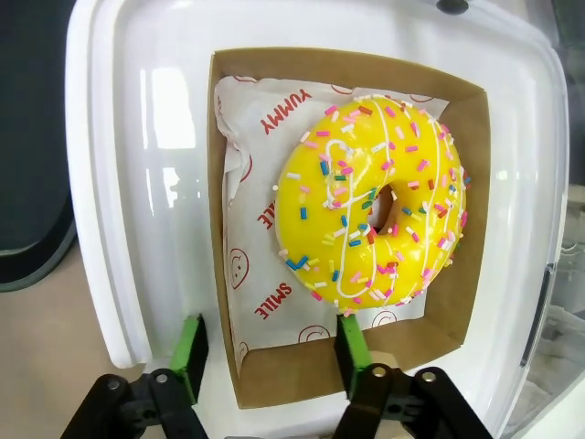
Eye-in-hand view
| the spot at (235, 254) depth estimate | 143 mm |
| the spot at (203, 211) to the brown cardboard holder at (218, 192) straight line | 17 mm |
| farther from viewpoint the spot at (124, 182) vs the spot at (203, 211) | the spot at (203, 211) |
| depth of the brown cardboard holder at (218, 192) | 125 mm |
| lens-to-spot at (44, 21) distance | 98 mm |
